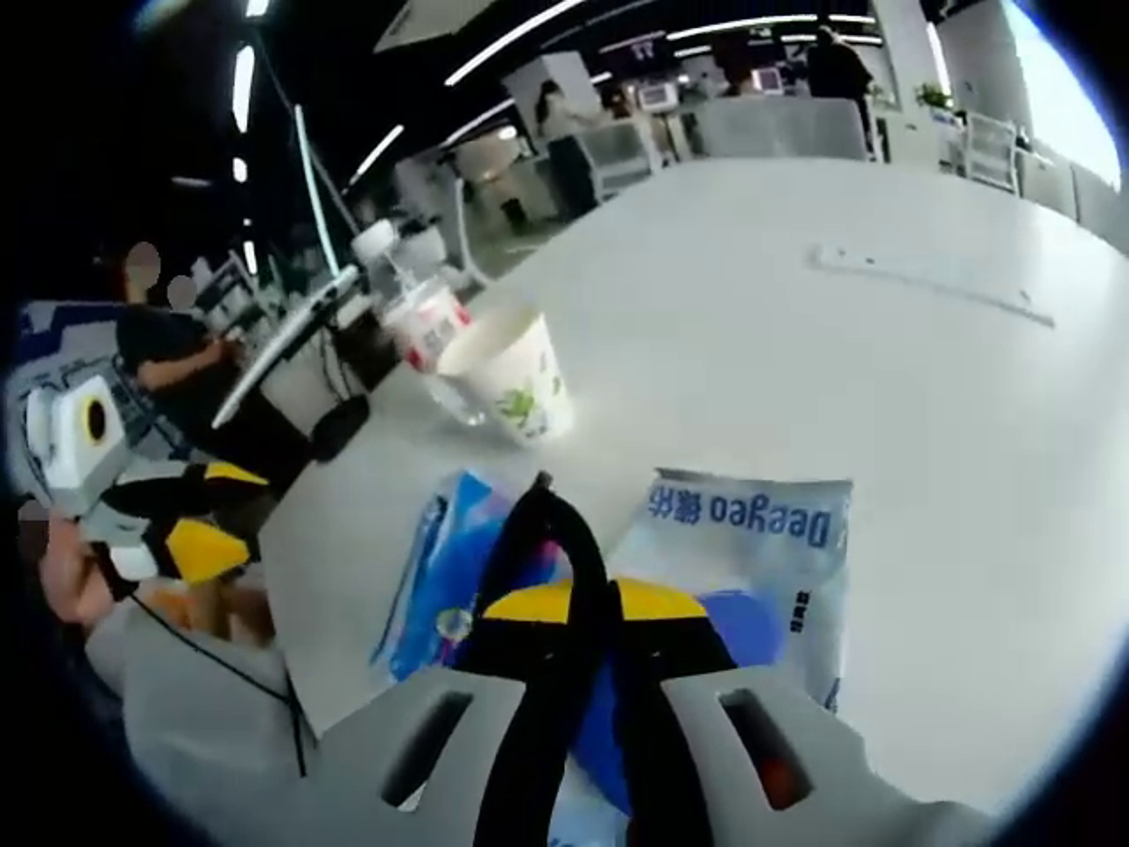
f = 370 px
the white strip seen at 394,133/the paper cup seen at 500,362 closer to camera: The paper cup.
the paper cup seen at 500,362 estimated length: 0.1 meters.
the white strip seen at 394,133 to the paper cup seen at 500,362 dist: 5.2 meters.
